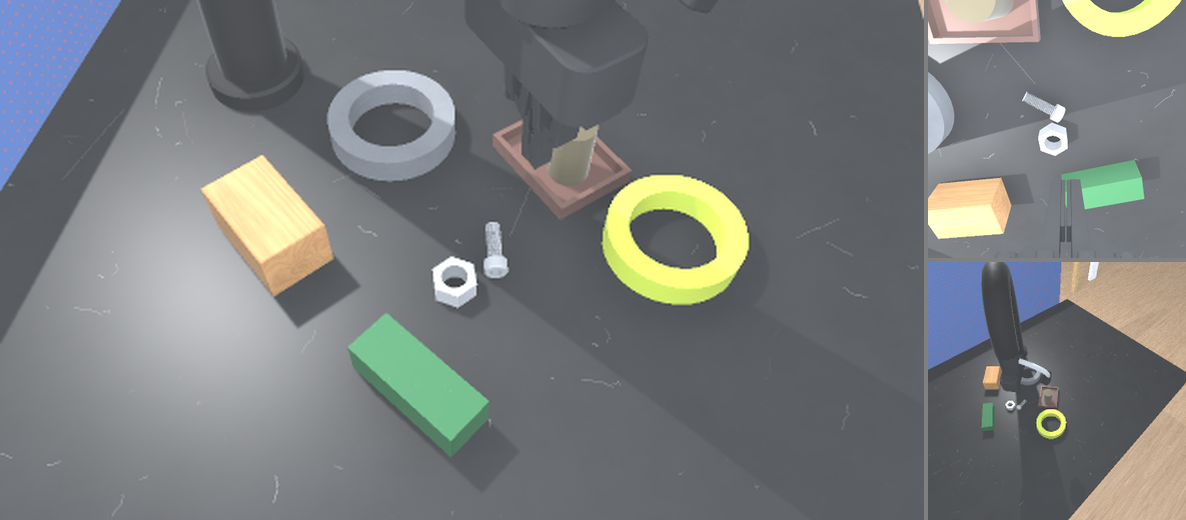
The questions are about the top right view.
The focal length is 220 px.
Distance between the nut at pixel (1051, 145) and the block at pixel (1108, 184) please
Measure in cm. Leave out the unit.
8.4
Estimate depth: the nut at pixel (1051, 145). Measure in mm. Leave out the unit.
265
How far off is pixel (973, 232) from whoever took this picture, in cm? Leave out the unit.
29.1
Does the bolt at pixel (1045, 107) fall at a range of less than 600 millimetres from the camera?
yes
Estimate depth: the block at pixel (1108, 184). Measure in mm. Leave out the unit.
259
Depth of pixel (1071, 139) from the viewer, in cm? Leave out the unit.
26.8
